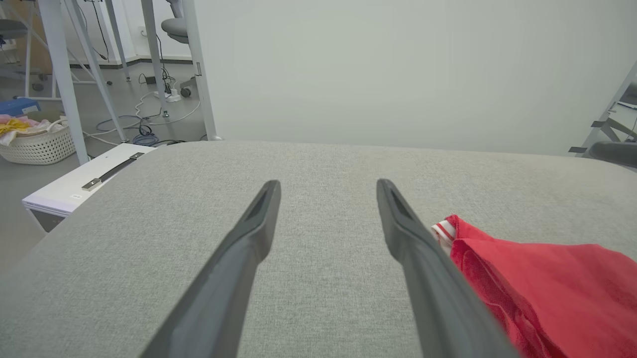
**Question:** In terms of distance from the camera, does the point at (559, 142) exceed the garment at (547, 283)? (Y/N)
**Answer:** Y.

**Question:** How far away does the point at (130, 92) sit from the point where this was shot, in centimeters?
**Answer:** Maybe 185.3 cm.

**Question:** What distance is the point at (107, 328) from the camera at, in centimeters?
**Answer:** Approximately 19.3 cm.

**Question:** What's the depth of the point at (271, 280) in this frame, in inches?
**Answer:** Its depth is about 9.2 in.

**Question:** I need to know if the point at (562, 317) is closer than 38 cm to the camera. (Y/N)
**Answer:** Y.

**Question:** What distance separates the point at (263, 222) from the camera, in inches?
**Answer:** That's 3.1 in.

